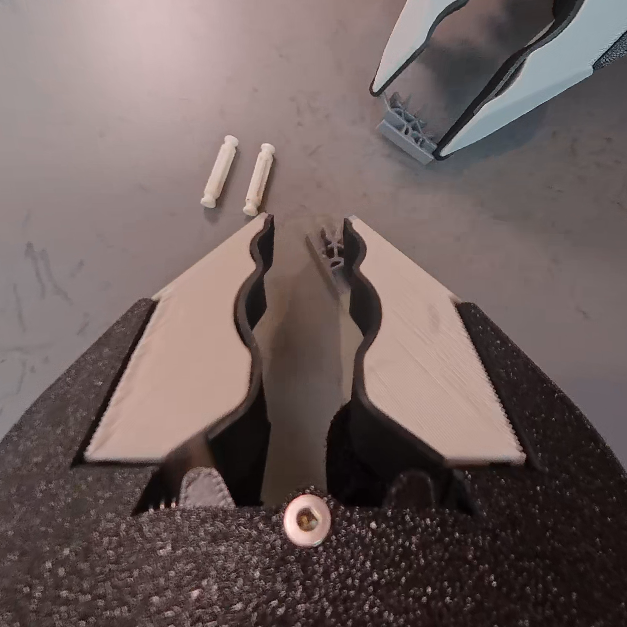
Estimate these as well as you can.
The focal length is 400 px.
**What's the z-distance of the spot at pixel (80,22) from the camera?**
Somewhere near 170 mm.

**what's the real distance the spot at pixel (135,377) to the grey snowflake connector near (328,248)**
They're about 103 mm apart.

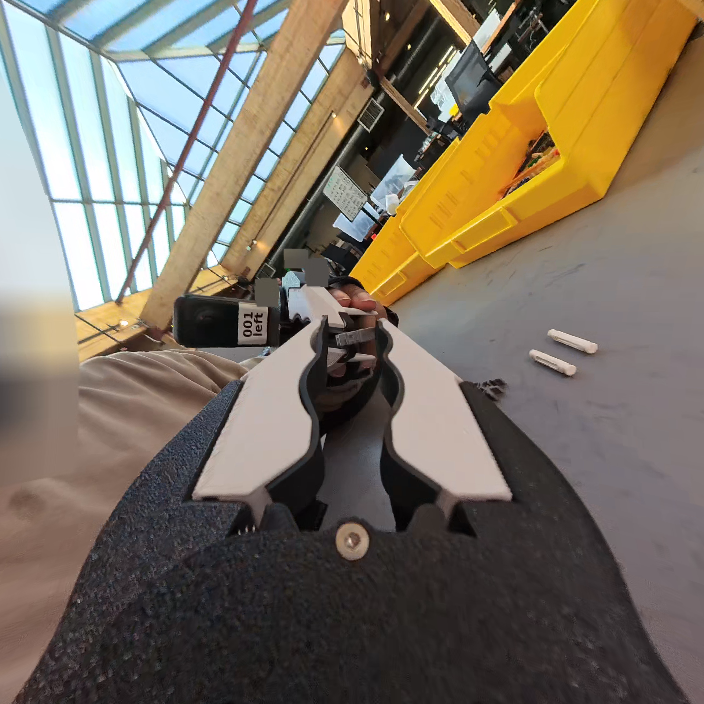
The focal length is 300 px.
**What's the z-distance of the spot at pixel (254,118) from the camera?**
Somewhere near 4381 mm.

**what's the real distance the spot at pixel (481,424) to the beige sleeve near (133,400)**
They're about 367 mm apart.

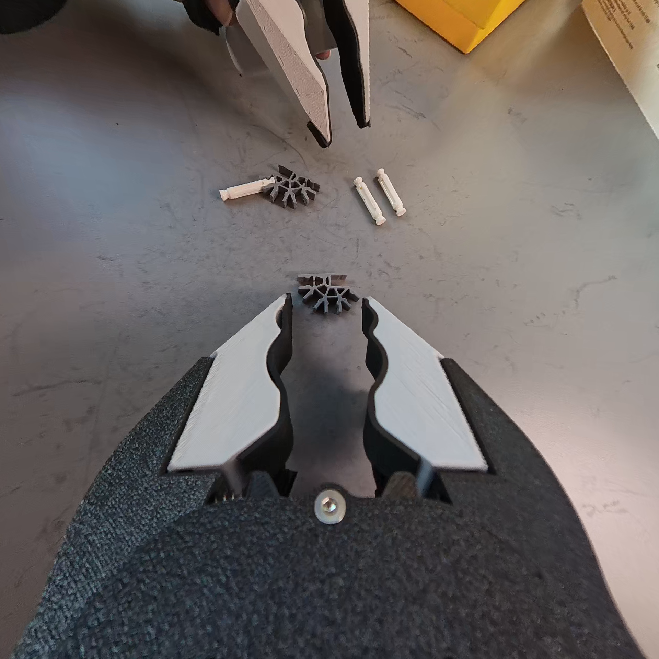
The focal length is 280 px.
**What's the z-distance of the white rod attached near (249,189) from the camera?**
Somewhere near 164 mm.

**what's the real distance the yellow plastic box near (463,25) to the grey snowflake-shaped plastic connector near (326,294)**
They're about 235 mm apart.

